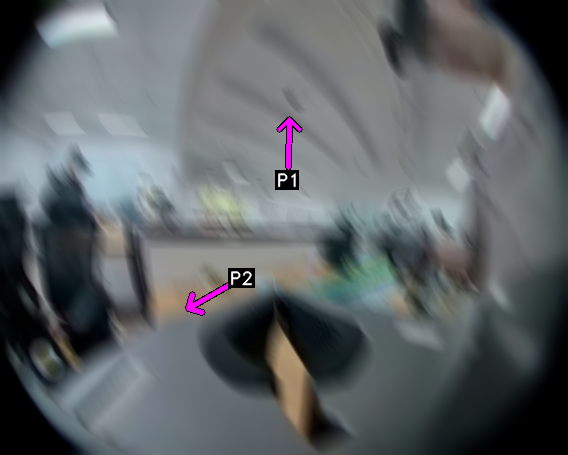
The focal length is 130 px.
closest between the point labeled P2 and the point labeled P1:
the point labeled P2
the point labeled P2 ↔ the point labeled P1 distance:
4.36 meters
